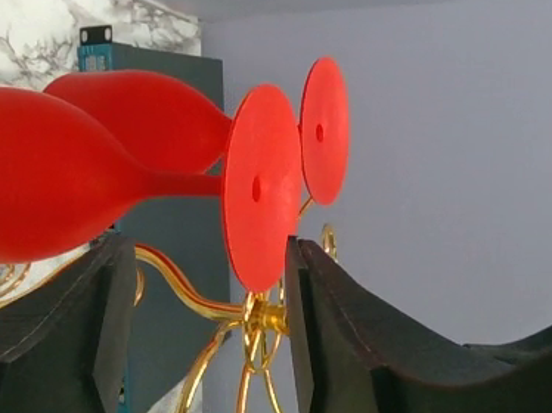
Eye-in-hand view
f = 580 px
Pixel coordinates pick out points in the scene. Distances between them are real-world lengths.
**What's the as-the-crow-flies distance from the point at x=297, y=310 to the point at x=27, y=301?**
5.8 centimeters.

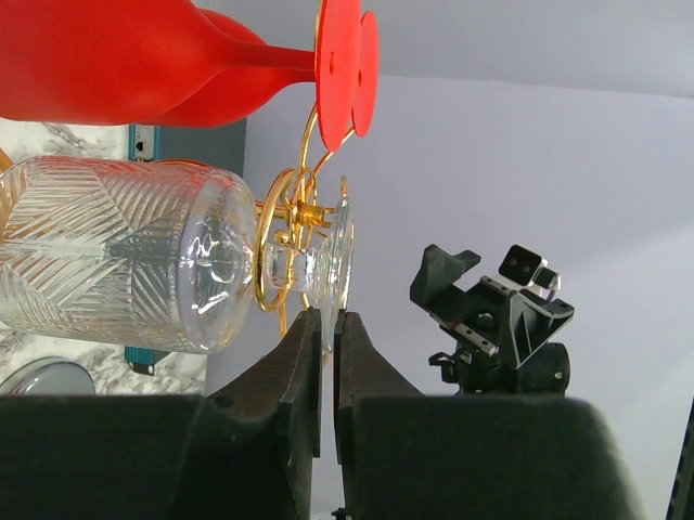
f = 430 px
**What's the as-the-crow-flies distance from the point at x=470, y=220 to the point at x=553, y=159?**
18.9 centimeters.

